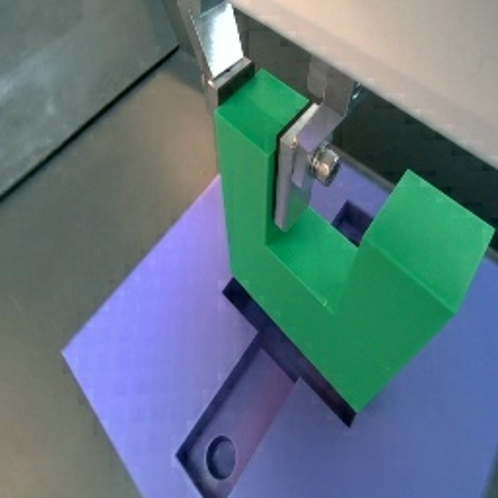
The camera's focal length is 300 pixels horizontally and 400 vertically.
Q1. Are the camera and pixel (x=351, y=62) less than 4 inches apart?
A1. Yes

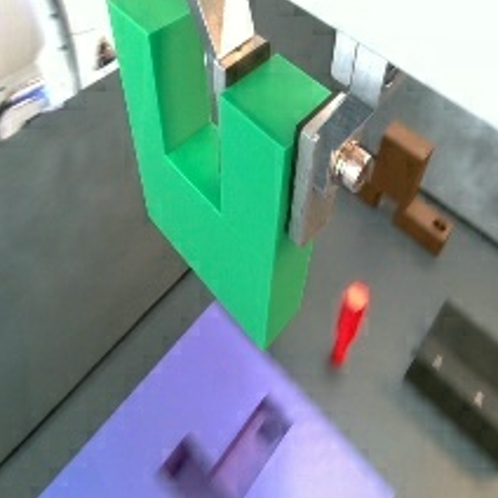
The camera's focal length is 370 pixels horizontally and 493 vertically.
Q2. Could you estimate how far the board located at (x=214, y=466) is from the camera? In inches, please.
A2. About 13.2 inches

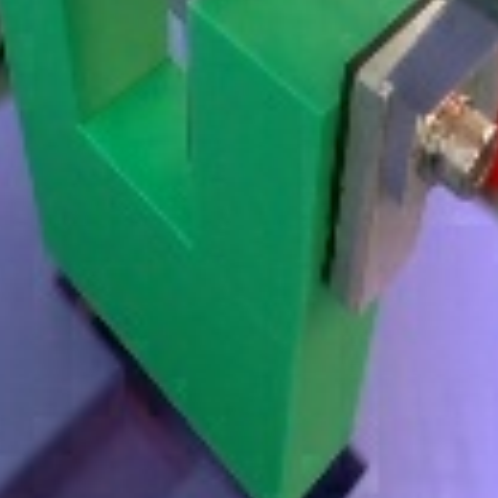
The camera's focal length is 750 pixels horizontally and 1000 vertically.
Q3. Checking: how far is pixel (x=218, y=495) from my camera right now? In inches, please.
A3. About 8.1 inches

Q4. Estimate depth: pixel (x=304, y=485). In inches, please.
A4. About 7.4 inches

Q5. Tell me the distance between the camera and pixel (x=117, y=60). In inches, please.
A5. About 7.3 inches

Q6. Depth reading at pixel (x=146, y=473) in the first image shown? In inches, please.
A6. About 6.8 inches

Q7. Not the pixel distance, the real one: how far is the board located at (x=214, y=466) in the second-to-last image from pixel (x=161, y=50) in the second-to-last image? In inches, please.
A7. About 10.9 inches

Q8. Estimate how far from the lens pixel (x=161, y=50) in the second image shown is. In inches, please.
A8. About 6.3 inches

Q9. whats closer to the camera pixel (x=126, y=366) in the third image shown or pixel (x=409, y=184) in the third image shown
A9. Pixel (x=409, y=184) in the third image shown

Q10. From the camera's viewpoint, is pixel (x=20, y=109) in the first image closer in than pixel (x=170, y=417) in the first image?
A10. No

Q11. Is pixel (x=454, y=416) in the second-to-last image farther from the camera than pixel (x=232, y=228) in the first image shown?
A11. Yes

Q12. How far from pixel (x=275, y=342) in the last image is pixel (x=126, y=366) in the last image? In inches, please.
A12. About 3.4 inches

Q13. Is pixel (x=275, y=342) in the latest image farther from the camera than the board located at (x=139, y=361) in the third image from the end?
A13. No

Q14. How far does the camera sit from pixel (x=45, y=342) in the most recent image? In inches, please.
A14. About 8.9 inches

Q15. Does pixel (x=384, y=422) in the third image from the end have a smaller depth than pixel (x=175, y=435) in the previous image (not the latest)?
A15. Yes

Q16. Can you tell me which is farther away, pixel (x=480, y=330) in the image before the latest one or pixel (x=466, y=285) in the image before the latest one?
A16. Pixel (x=466, y=285) in the image before the latest one

